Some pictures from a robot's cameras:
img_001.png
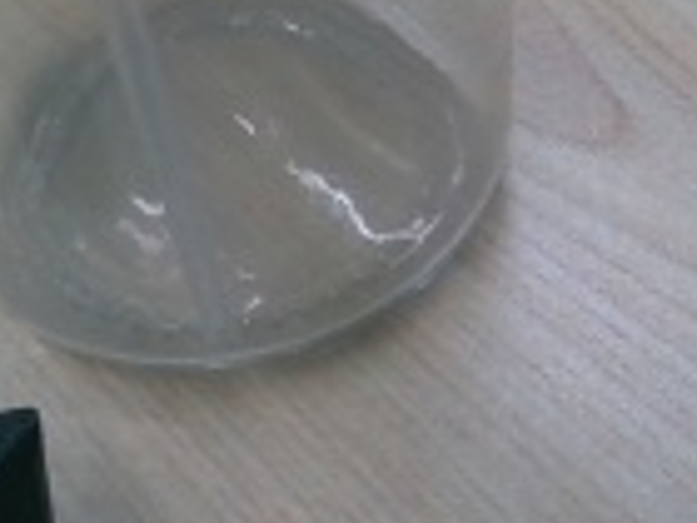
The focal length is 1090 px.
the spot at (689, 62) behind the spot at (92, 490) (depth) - 2.3 centimetres
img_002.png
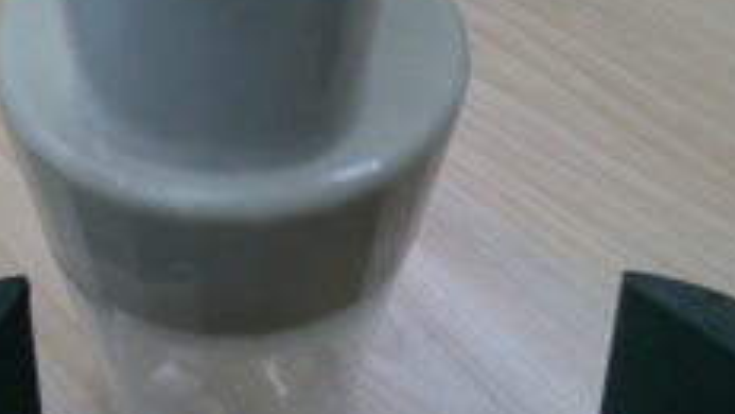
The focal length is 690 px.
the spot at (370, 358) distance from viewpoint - 17.6 centimetres
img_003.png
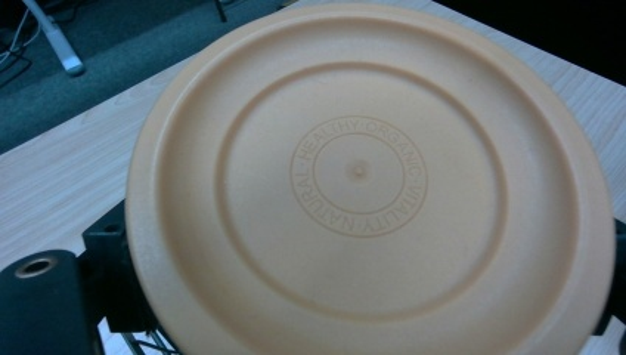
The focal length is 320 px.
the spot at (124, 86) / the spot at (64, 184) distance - 123.5 centimetres
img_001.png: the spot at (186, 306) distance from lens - 10.8 centimetres
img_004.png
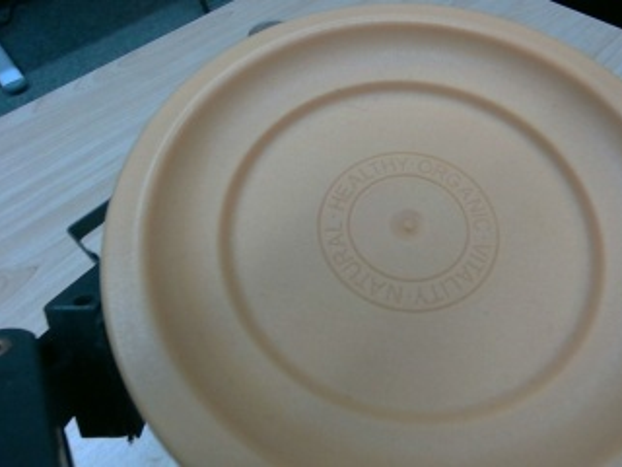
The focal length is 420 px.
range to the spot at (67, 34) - 167.7 centimetres
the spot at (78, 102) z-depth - 41.7 centimetres
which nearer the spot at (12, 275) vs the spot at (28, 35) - the spot at (12, 275)
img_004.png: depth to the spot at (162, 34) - 162.5 centimetres
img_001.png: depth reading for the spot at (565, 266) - 11.3 centimetres
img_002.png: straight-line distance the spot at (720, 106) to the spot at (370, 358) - 15.6 centimetres
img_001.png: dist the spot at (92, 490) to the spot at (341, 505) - 2.4 centimetres
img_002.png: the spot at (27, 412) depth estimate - 8.5 centimetres
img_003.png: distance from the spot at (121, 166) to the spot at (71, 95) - 133.2 centimetres
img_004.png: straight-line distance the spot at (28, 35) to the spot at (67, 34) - 14.4 centimetres
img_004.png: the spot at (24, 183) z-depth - 36.4 centimetres
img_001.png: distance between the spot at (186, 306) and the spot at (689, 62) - 6.6 centimetres
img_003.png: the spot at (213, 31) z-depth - 153.9 centimetres
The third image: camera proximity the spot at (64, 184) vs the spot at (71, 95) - the spot at (64, 184)
